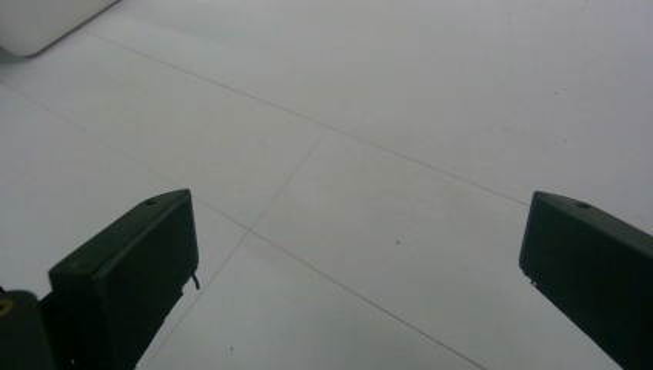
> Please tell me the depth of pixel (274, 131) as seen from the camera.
around 0.246 metres
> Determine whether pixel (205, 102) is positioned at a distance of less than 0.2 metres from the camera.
no
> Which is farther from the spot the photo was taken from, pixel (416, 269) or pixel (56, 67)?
pixel (56, 67)
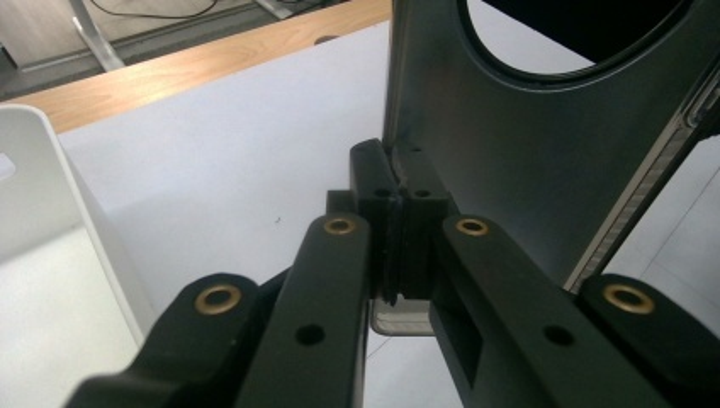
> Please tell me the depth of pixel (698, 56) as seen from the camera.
around 0.101 metres
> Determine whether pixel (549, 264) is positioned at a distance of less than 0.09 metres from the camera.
no
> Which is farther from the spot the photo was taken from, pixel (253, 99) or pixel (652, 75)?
pixel (253, 99)
